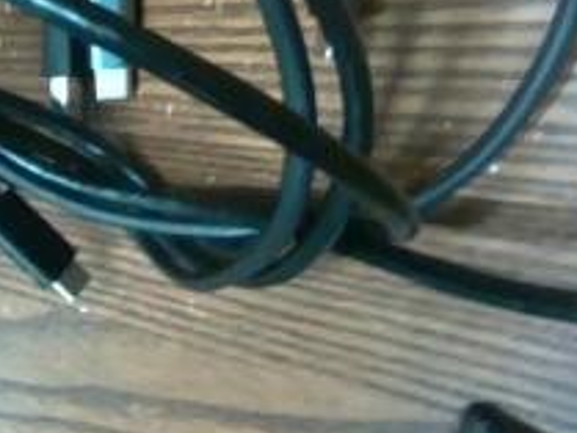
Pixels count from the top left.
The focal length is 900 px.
**Let me know whether pixel (x=329, y=351) is farther from the camera than 13 cm.
A. Yes
B. No**
A.

**If you stretched a string from pixel (x=553, y=97) straight to pixel (x=64, y=114), how long would it be?
A. 6.5 cm
B. 16.3 cm
C. 10.3 cm**
C.

**What distance is there between pixel (x=570, y=34) and pixel (x=329, y=351)?
A. 15.8 cm
B. 7.5 cm
C. 33.1 cm**
B.

